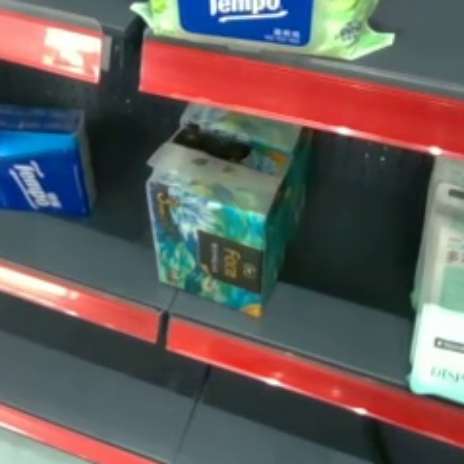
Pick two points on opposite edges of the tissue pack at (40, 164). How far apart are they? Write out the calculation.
Physical size: about 13.4 cm
Edge pixels: (37, 210), (45, 108)
Size in the image = sqrt((45 - 37)^2 + (210 - 108)^2) = 102 px
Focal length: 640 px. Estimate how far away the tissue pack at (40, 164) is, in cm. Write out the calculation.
Depth = focal length * physical size / size in the image = 640 * 13.4 / 102 = 84.1 cm
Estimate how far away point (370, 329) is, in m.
0.730
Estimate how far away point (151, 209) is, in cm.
67.3
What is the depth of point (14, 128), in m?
0.767
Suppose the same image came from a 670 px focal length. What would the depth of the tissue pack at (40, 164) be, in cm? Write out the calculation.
Depth = focal length * physical size / size in the image = 670 * 13.4 / 102 = 88.0 cm
